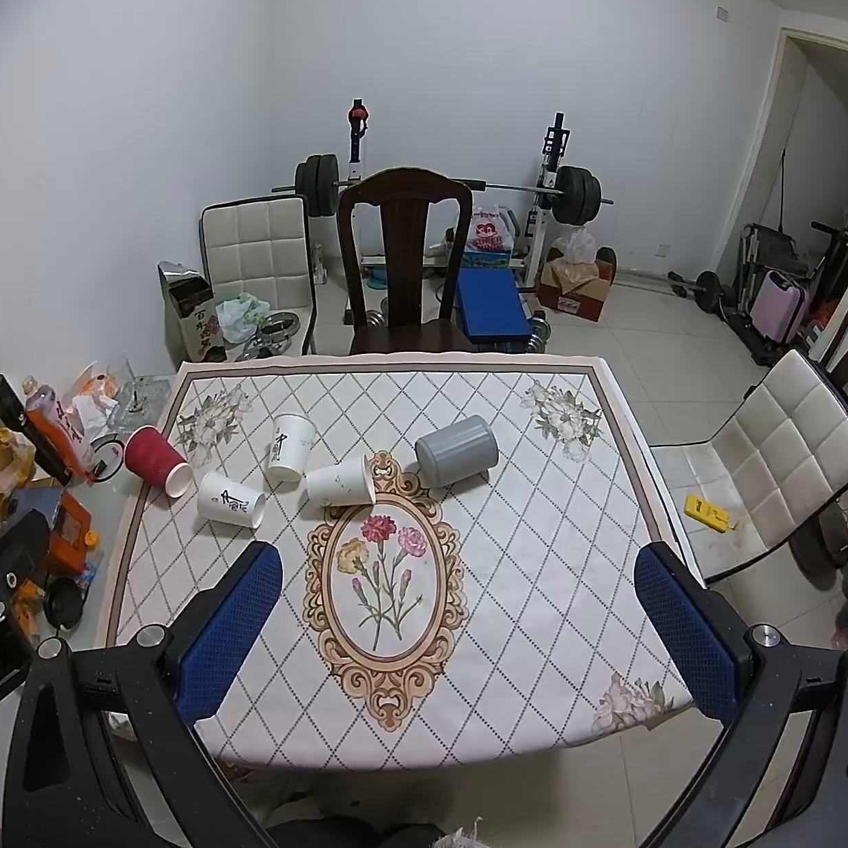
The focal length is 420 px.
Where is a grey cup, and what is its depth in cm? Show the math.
Location: (452, 454)
Endpoints: (446, 427), (466, 477)
Size in pixels = √((466 - 446)² + (477 - 427)²) = 54 px
Physical size ≈ 7.8 cm
Depth = focal length × physical size / size in pixels = 420 × 7.8 / 54 = 60.7 cm
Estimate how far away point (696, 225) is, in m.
2.451
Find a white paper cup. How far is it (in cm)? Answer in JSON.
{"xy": [227, 501], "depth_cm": 51.7}
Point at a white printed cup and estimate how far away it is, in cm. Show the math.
Location: (349, 482)
Endpoints: (336, 465), (344, 505)
Size in pixels = √((344 - 336)² + (505 - 465)²) = 41 px
Physical size ≈ 5.8 cm
Depth = focal length × physical size / size in pixels = 420 × 5.8 / 41 = 59.4 cm
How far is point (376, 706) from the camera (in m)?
0.415
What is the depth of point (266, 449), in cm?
65.4
